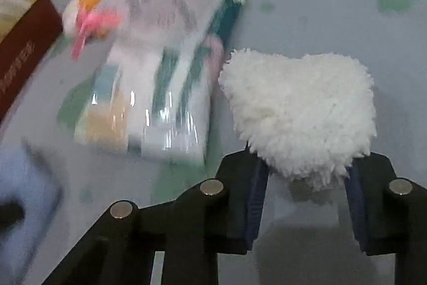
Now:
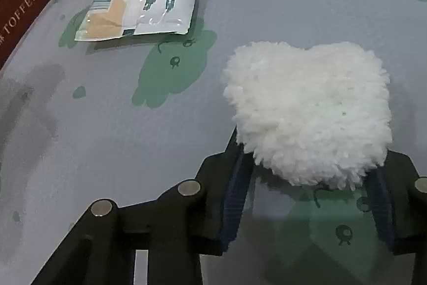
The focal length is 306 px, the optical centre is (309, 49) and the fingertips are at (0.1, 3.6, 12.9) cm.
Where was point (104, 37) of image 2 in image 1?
[106, 148]
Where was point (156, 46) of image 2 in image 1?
[167, 165]
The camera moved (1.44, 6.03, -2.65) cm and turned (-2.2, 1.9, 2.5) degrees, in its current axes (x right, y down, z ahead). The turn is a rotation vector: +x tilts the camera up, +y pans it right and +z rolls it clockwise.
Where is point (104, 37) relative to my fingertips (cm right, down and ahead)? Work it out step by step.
In image 1: (106, 148)
Lens distortion: too large to triangulate
Estimated depth ≈ 16.4 cm
Right of the camera ≈ -13.1 cm
Down from the camera ≈ -0.7 cm
From the fingertips = (right, down, depth) - fingertips = (-13.1, -0.7, 16.4) - (0.1, 3.6, 12.9) = (-13.2, -4.3, 3.5) cm
Would closing now pinch that exact spot? no
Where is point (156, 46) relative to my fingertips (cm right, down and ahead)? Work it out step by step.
In image 1: (167, 165)
Lens distortion: too large to triangulate
Estimated depth ≈ 16.8 cm
Right of the camera ≈ -9.2 cm
Down from the camera ≈ -0.2 cm
From the fingertips = (right, down, depth) - fingertips = (-9.2, -0.2, 16.8) - (0.1, 3.6, 12.9) = (-9.3, -3.8, 3.9) cm
Would closing now pinch that exact spot? no
